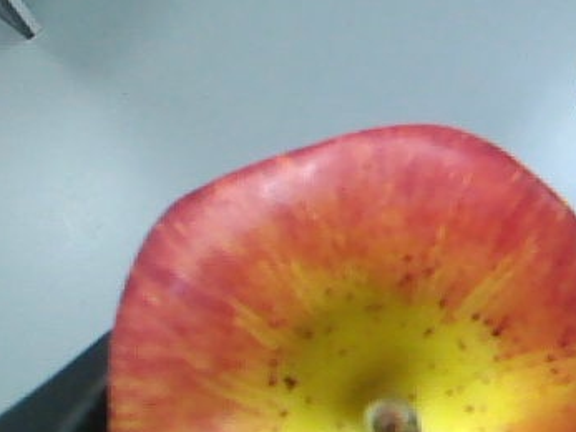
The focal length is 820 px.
the spot at pixel (570, 225) or the spot at pixel (47, 32) in front: the spot at pixel (570, 225)
range to the spot at pixel (367, 5): 4.9 ft
depth offset the spot at pixel (9, 49) relative to the spot at pixel (292, 351): 5.1 ft
greater camera distance (the spot at pixel (434, 67), the spot at pixel (196, 299)): the spot at pixel (434, 67)
estimated 3D distance, the spot at pixel (196, 299) to the spot at pixel (367, 5): 4.8 ft
